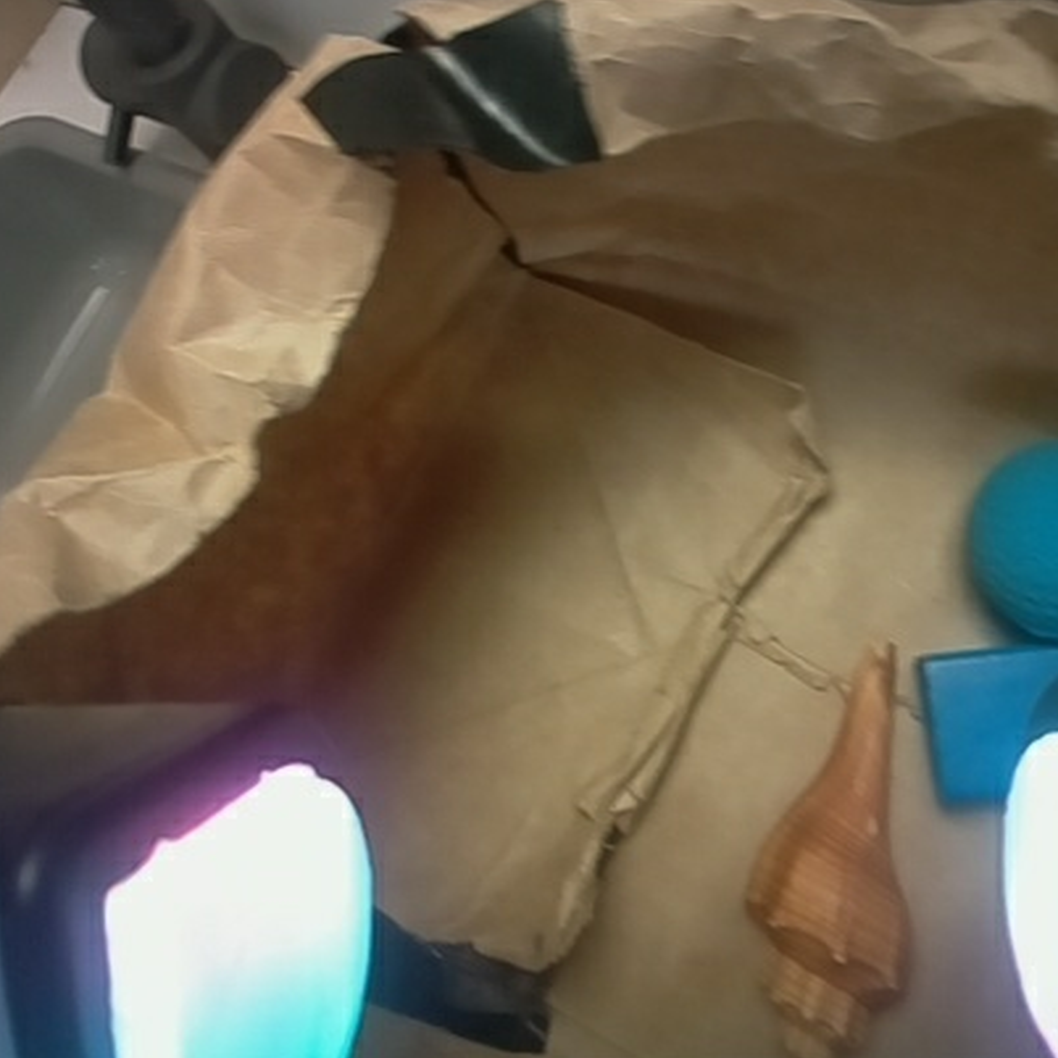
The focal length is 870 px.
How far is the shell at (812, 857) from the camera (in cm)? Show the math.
Actual span ≈ 2.6 cm
Edge pixels: (759, 860), (890, 853)
Span in the image = √((890 - 759)² + (860 - 853)²) = 131 px
Depth = focal length · actual span / span in the image = 870 · 2.6 / 131 = 17.3 cm
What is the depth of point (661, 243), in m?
0.215
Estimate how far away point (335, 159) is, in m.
0.114
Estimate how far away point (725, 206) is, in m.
0.194
